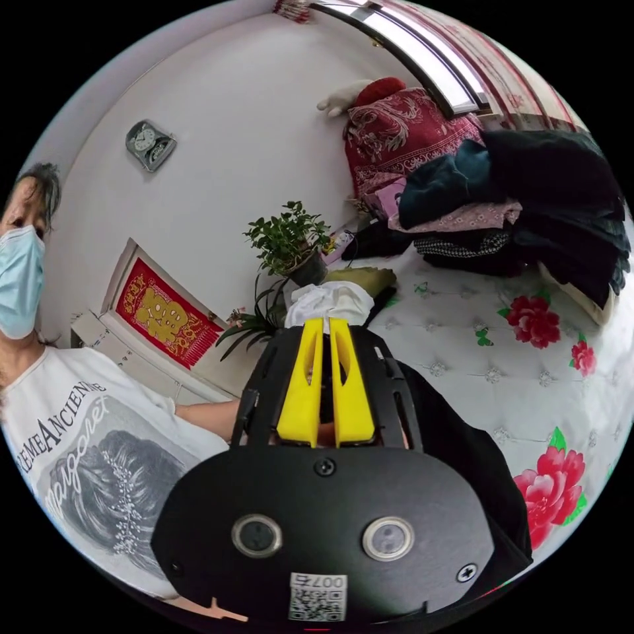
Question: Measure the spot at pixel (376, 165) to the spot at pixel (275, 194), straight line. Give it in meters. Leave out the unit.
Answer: 0.604

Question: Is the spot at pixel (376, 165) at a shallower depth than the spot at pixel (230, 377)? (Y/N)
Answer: Y.

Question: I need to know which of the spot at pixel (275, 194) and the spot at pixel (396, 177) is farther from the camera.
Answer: spot at pixel (275, 194)

